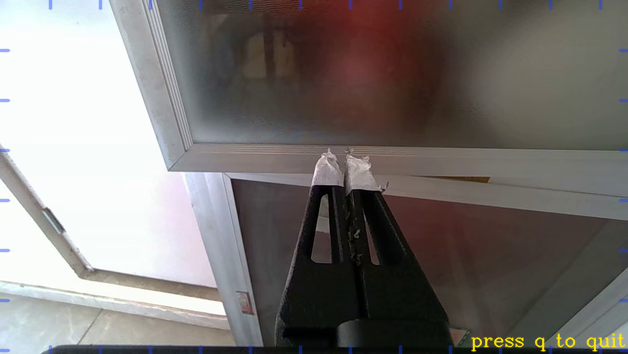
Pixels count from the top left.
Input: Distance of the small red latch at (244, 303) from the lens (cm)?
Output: 62.1
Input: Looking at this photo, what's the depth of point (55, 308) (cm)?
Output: 116.9
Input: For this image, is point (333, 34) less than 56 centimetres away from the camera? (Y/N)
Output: Y
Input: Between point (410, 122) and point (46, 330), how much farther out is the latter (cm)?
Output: 84.7
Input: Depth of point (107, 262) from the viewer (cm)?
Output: 104.7
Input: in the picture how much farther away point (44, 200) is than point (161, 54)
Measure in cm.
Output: 65.9
